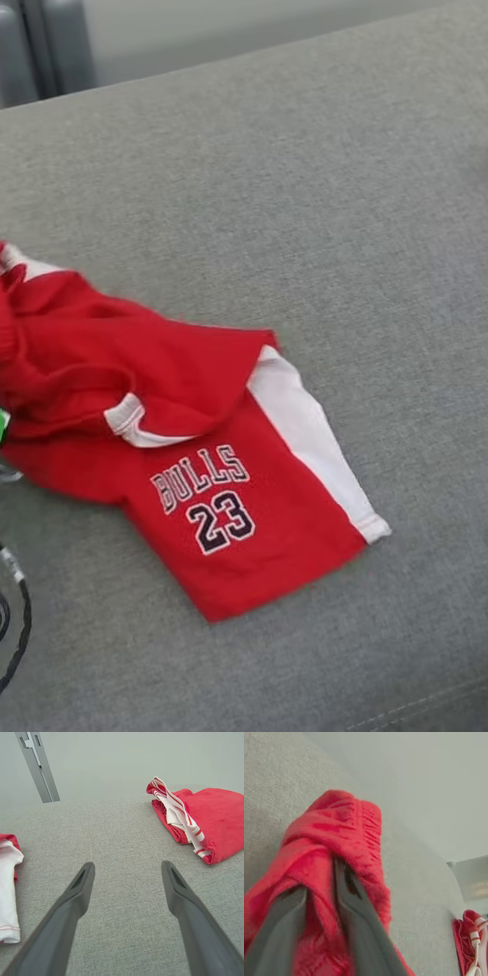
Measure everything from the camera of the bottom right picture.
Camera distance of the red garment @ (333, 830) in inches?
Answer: 4.1 inches
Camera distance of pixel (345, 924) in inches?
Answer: 3.0 inches
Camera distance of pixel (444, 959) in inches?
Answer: 15.7 inches
